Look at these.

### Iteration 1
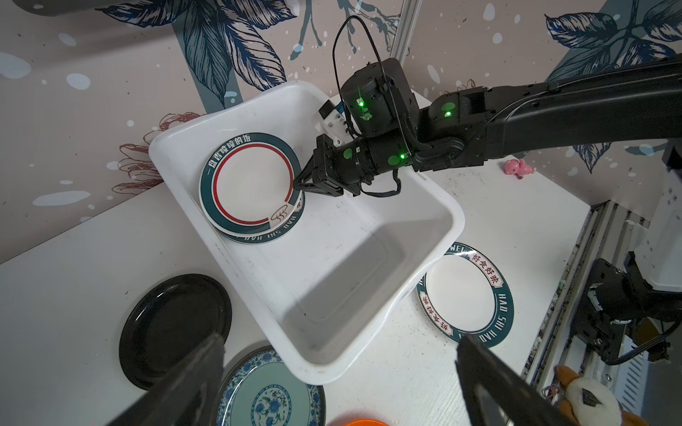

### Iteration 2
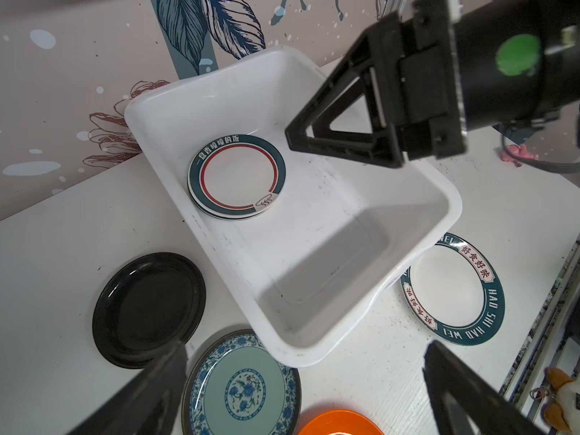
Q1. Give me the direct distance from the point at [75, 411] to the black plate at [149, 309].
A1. About 129 millimeters

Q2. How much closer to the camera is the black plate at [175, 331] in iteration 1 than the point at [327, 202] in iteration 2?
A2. 111 millimeters

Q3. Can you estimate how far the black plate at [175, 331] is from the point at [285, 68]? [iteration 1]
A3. About 555 millimeters

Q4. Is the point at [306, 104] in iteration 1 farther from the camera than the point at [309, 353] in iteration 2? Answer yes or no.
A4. Yes

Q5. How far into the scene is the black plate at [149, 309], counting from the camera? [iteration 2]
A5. About 382 millimeters

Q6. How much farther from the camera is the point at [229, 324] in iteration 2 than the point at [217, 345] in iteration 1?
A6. 293 millimeters

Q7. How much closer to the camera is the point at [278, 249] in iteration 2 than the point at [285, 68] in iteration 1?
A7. 156 millimeters

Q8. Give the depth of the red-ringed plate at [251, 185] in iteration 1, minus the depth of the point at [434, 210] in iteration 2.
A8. 112 millimeters

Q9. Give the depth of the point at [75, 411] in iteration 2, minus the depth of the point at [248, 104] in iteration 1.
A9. -118 millimeters

